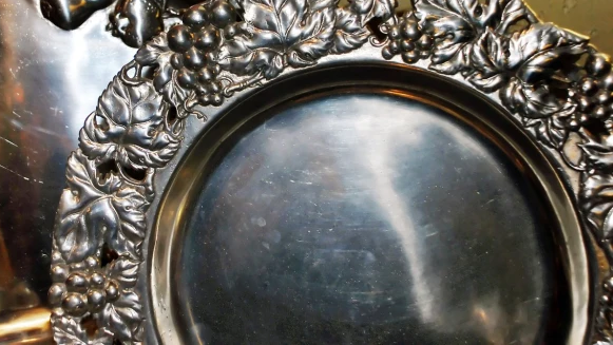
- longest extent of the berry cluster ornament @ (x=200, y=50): 2 inches
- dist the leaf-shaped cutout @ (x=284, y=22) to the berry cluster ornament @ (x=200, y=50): 2 inches
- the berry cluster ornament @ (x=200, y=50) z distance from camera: 23 inches
